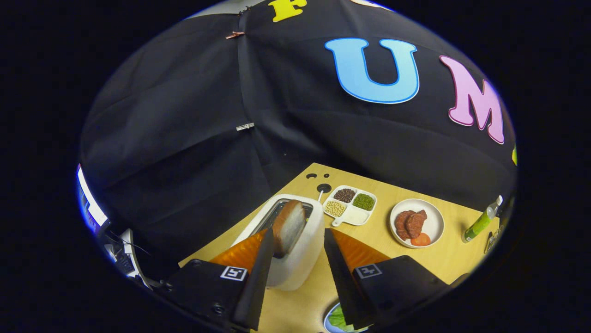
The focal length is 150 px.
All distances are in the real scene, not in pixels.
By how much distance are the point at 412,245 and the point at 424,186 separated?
1.045ft

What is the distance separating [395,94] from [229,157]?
82.3 centimetres

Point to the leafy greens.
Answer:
(338, 319)

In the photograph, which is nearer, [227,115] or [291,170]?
[227,115]

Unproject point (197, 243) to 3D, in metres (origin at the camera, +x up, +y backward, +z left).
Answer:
(-0.486, -0.656, 0.611)

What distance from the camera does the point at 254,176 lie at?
922 millimetres

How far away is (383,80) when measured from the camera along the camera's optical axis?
34.6 cm

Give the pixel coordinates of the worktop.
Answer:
[443,259]

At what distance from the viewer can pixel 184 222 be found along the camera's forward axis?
601 millimetres

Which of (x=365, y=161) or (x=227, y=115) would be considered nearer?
(x=365, y=161)

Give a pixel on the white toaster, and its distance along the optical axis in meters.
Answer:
[295, 263], 0.186 meters

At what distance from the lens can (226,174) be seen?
0.771 m

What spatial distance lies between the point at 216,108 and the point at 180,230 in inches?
30.24

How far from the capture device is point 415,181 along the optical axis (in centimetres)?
47.7

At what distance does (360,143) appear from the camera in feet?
1.832

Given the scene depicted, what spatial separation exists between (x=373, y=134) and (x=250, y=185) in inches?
29.73

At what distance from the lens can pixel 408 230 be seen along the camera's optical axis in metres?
0.311

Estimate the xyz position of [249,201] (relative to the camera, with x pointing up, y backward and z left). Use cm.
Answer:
(-21.7, -92.9, 32.3)

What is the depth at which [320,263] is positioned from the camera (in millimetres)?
309
